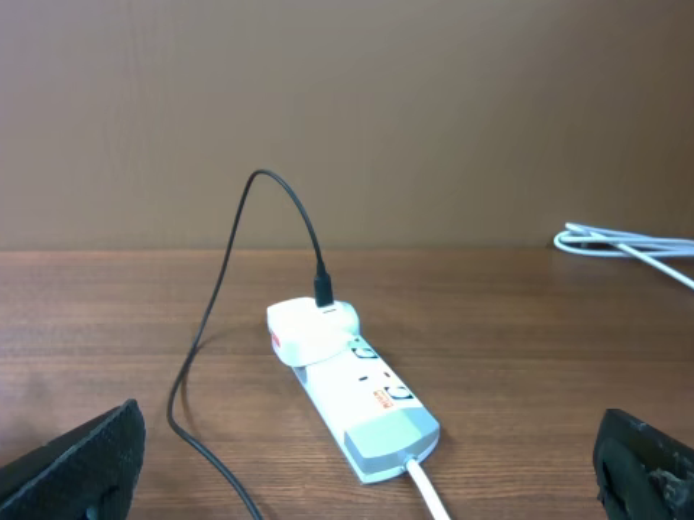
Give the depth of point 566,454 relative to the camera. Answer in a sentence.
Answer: The z-distance from the camera to point 566,454 is 32.3 cm.
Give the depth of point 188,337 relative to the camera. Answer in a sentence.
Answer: The z-distance from the camera to point 188,337 is 45.7 cm.
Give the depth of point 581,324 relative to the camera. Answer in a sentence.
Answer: The z-distance from the camera to point 581,324 is 47.6 cm.
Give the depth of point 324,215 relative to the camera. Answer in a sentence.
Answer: The z-distance from the camera to point 324,215 is 64.1 cm.
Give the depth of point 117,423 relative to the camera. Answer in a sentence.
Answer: The z-distance from the camera to point 117,423 is 8.8 cm.
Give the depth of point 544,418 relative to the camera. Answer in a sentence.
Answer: The z-distance from the camera to point 544,418 is 35.6 cm.
